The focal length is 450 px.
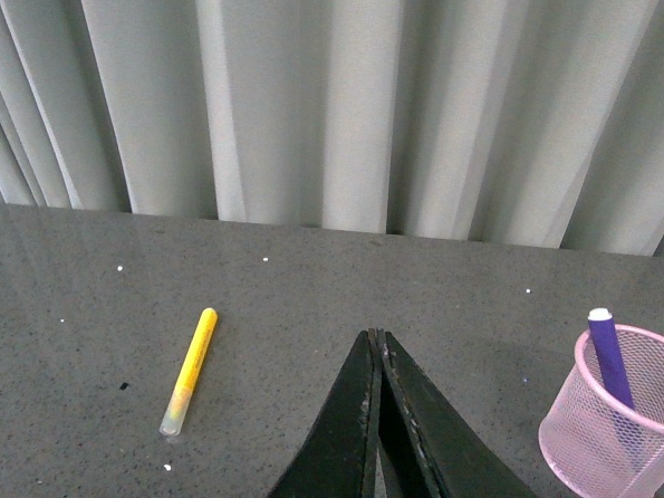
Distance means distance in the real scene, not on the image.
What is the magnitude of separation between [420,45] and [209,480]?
0.474 metres

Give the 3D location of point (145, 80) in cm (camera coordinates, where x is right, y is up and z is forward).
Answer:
(-21.5, 19.4, 51.1)

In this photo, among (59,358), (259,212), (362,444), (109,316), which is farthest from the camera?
(259,212)

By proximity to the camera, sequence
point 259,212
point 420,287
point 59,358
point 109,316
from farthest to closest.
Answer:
point 259,212 > point 420,287 > point 109,316 > point 59,358

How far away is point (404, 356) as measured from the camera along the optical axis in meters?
0.087

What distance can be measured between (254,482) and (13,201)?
21.78 inches

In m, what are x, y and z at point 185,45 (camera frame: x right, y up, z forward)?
(-0.171, 0.238, 0.518)

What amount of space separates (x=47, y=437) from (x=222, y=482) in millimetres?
141

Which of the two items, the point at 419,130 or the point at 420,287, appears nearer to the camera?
the point at 420,287

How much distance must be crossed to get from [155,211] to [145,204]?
0.016 m

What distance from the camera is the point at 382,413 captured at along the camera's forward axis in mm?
81

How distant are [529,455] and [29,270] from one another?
0.539 m

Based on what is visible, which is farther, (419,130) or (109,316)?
(419,130)

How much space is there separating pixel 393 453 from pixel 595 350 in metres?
0.291

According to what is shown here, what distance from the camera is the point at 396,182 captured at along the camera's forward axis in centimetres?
59.1

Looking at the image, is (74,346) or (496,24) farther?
(496,24)

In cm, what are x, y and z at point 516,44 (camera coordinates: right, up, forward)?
(19.7, 21.9, 47.7)

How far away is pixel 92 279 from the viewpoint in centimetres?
49.1

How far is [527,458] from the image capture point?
0.336m

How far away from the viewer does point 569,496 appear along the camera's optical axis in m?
0.312

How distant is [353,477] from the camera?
0.059 m

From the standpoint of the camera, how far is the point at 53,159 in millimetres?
573

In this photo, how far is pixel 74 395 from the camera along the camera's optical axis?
1.181 feet
